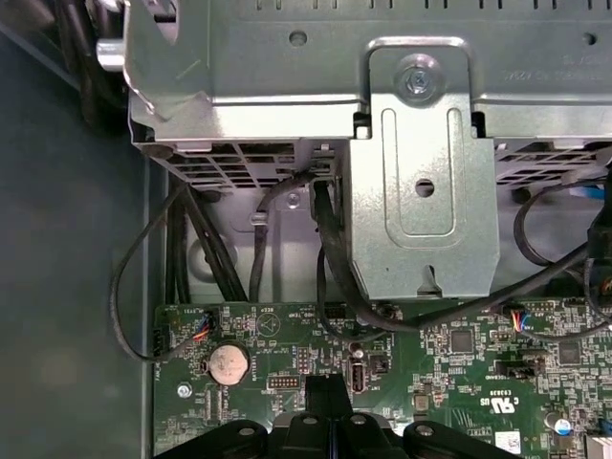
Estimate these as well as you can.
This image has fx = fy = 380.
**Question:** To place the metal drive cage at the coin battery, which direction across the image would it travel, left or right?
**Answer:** Left

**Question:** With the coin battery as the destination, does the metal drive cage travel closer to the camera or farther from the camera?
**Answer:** Farther

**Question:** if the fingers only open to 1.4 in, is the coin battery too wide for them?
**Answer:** No

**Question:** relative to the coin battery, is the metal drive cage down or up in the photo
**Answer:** Up

